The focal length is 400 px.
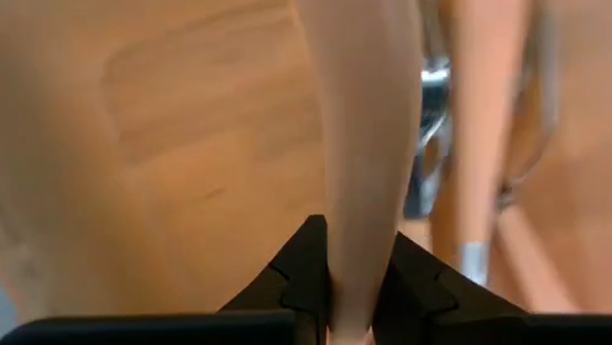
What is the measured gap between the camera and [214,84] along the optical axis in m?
0.152

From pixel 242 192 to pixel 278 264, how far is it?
9.1 centimetres

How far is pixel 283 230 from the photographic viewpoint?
16.8 centimetres

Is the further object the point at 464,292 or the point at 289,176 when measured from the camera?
the point at 289,176

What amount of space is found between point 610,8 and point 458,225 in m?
0.101

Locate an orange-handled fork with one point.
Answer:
[357,124]

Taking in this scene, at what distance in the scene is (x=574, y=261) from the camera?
0.574 ft

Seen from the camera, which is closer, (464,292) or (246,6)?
(464,292)

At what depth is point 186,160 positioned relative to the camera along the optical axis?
0.523ft

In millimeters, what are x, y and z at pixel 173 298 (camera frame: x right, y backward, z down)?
(-57, -174, 54)

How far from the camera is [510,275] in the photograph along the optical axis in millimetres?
168

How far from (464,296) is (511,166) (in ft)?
0.388

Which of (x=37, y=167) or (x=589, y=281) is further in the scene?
(x=589, y=281)

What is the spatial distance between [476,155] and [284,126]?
0.241 feet

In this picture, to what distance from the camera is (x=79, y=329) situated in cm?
3.5

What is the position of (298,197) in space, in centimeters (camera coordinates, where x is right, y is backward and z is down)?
(-0.3, -16.5, 1.0)

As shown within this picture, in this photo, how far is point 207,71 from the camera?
0.494 feet

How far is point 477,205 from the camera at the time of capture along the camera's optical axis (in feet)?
0.505
